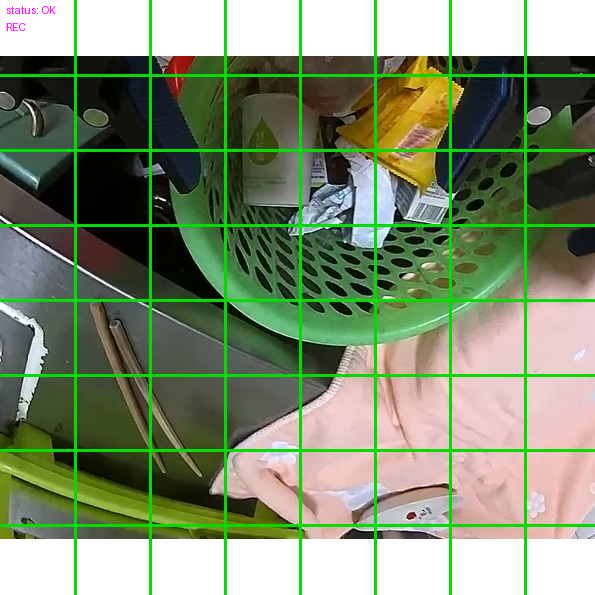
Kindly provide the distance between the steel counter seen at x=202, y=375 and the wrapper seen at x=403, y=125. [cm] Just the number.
22.6
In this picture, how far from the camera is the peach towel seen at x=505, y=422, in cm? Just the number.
35.6
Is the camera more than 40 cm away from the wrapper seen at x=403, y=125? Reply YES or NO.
NO
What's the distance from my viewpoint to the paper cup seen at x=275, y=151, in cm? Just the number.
24.5
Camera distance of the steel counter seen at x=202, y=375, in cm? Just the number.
23.8
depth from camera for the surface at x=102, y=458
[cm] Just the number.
31.3
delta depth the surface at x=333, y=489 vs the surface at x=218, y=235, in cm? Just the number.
14.8
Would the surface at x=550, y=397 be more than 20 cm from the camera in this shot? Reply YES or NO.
YES
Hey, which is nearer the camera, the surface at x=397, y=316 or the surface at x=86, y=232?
surface at x=86, y=232
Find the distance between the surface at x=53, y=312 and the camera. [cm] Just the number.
18.7
